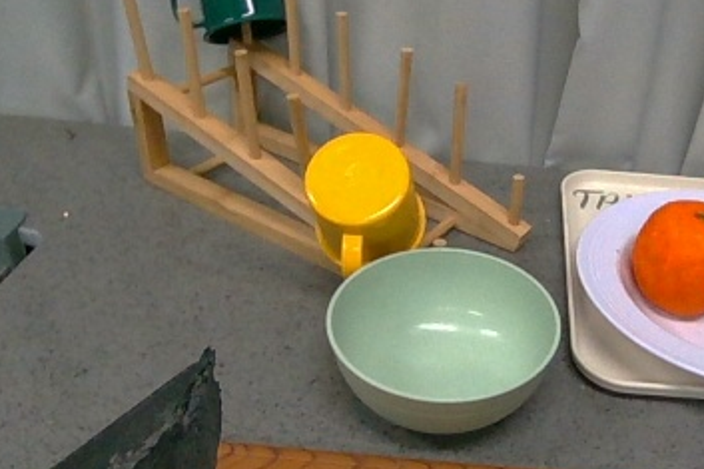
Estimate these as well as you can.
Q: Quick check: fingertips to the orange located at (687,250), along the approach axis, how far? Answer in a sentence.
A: To be level with the orange located at (687,250), the gripper must still advance 37.2 centimetres.
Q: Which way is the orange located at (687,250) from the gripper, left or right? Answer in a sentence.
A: Horizontally, the orange located at (687,250) is offset from the gripper to the right.
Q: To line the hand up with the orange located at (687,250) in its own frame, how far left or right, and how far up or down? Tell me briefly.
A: It's 13.1 centimetres to the right and 19.6 centimetres down.
